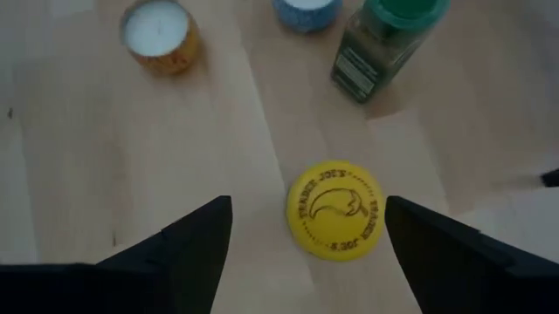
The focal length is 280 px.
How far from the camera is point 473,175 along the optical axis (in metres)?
0.26

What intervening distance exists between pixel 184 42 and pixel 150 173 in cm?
11.8

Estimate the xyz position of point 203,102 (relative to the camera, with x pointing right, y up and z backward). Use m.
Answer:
(-0.074, 0.052, -0.267)

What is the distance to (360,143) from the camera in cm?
26.0

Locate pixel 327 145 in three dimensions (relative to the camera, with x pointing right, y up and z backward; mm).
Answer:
(42, 11, -260)

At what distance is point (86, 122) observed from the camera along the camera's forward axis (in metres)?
0.26

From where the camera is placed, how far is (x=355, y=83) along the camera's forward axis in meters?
0.24

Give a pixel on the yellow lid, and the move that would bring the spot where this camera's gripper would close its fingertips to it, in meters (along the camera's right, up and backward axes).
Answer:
[336,209], offset (0.017, -0.008, -0.035)

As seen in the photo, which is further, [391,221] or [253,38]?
[253,38]

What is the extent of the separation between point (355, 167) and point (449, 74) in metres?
0.19

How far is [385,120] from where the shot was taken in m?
0.26

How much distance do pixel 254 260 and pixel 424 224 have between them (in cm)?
18.6

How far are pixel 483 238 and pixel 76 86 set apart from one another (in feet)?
1.08

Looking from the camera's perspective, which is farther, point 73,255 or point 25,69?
point 25,69

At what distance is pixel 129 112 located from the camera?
0.870 ft

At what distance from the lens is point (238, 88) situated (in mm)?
270

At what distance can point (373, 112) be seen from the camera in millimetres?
266

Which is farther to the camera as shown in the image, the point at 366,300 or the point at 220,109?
the point at 220,109
